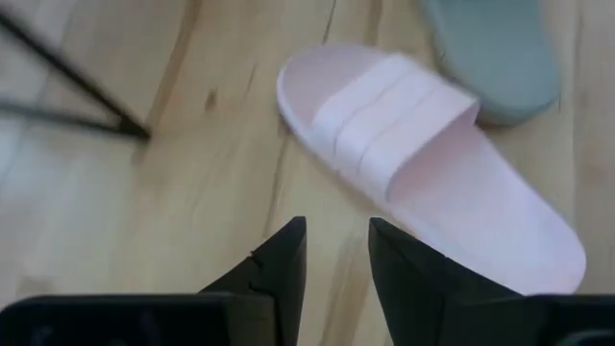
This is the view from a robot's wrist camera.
**Could you tell me whether the pink slide @ (377,114) would fit into a gap 2.5 inches wide?**
Nope.

**What size is the pink slide @ (377,114) along its longest edge? In inches, please. Just the number.**
10.0

**Give me the range from the camera to the pink slide @ (377,114). In inches, please. Just the number.**
8.2

**From where this photo was taken, how far away is the light grey slide @ (492,44)? In inches, please. Just the number.**
10.4

